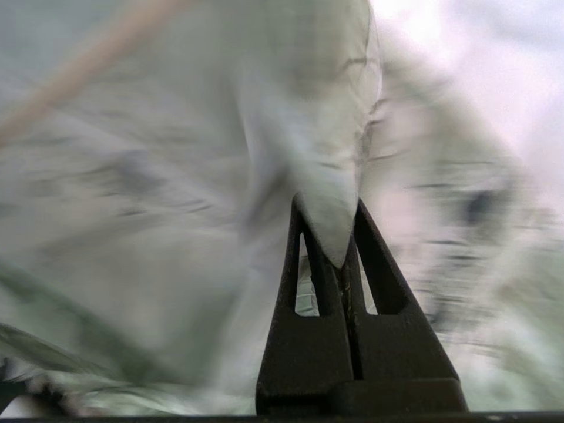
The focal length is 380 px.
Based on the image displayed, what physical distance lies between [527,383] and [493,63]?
0.177 meters

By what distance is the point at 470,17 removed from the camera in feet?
0.704

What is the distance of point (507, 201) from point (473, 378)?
0.101 metres

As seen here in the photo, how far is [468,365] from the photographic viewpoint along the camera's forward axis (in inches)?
8.19

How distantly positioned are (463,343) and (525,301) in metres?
0.040

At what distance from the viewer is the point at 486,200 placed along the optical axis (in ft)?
0.653

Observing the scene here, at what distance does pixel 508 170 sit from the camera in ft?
0.664

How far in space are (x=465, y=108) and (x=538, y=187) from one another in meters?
0.058

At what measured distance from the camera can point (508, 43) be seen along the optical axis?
0.206m

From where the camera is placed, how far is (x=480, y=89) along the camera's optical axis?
0.681 ft

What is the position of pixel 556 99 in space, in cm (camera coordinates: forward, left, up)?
(19.7, -14.8, 6.0)

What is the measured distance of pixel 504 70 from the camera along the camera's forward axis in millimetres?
205

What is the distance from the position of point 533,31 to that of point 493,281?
0.140m

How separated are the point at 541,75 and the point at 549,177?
0.057 meters

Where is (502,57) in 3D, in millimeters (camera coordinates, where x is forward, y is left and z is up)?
(206, -123, 86)

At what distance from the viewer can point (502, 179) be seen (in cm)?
20.4

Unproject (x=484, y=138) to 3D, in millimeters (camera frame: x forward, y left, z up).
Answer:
(206, -113, 41)

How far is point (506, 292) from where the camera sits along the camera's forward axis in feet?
0.656
